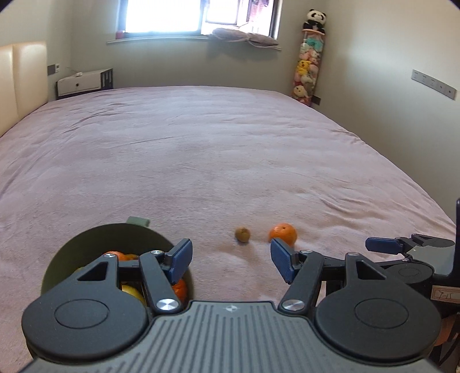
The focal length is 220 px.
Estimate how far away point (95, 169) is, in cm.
48.6
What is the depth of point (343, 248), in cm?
36.2
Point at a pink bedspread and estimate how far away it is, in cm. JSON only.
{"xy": [205, 162], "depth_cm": 56.2}
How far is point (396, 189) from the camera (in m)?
0.590
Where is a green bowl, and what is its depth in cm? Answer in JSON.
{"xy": [130, 237], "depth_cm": 26.9}
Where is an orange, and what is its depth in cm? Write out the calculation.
Pixel: (283, 231)
Endpoints: (270, 230), (297, 237)
Span in pixels = sqrt((297 - 270)^2 + (237 - 230)^2) = 28 px
Physical span ≈ 4.7 cm
Distance = focal length * physical span / span in pixels = 220 * 4.7 / 28 = 36.9 cm
